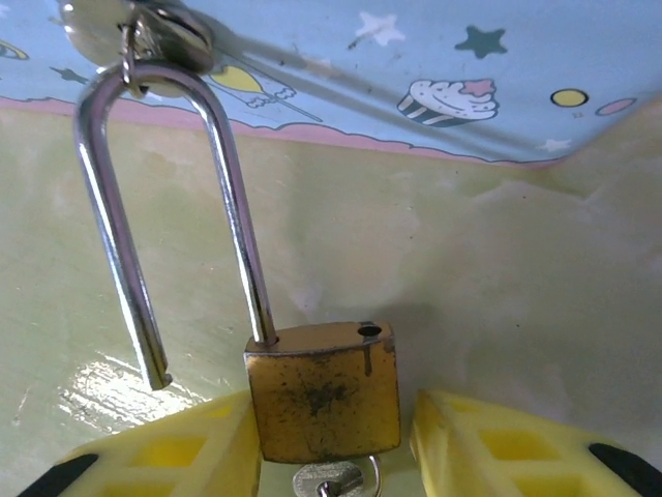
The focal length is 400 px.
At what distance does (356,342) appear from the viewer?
0.265 feet

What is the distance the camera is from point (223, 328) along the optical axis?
0.10 metres

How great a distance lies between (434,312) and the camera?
96 millimetres

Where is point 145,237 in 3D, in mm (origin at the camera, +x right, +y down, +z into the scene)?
(-49, -3, 104)

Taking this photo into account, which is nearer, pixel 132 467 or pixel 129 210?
pixel 132 467

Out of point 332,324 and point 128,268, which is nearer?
point 128,268

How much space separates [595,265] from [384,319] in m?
0.05

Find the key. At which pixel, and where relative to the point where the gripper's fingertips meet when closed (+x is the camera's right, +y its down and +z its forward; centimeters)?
(330, 481), offset (-0.3, 1.8, 0.1)

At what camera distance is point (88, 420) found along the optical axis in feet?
0.33

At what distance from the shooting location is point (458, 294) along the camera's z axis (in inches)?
3.76

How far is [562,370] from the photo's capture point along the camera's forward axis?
0.09m

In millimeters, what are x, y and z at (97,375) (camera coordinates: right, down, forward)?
(-60, 32, 102)

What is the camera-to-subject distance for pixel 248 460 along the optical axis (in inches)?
3.00

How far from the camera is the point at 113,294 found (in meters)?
0.10

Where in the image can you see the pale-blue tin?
[340,74]

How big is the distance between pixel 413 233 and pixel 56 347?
9.6cm

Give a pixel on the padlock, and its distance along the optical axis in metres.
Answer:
[323, 391], 0.080 metres

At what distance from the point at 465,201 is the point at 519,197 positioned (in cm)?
1.3

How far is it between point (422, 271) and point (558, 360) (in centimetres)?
3.7

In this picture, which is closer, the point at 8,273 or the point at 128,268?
the point at 128,268
